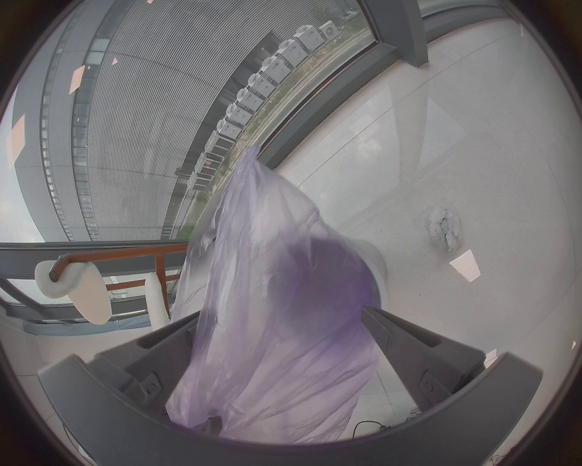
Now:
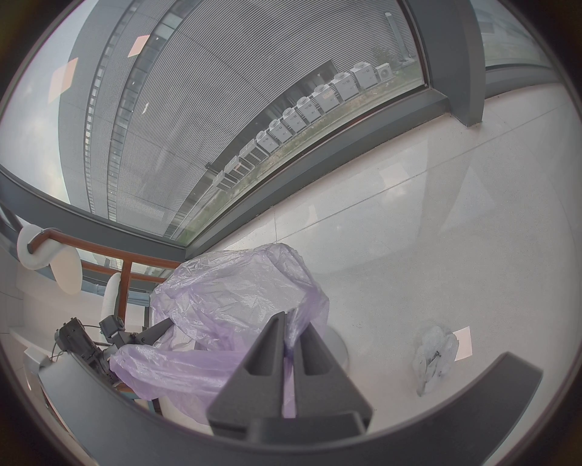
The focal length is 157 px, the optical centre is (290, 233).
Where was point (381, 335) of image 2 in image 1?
[400, 230]
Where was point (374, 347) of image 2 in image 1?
[399, 241]
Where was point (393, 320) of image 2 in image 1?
[405, 215]
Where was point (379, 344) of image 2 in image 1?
[401, 237]
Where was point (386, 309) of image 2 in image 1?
[396, 209]
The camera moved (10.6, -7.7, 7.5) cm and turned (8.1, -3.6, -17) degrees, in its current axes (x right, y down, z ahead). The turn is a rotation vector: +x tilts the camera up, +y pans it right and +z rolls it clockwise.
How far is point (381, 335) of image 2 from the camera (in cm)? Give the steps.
In image 1: (400, 230)
Lens distortion: too large to triangulate
Depth by eye ≈ 24.8 cm
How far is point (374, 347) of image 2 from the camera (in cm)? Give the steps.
In image 1: (399, 241)
Lens distortion: too large to triangulate
Depth by eye ≈ 24.7 cm
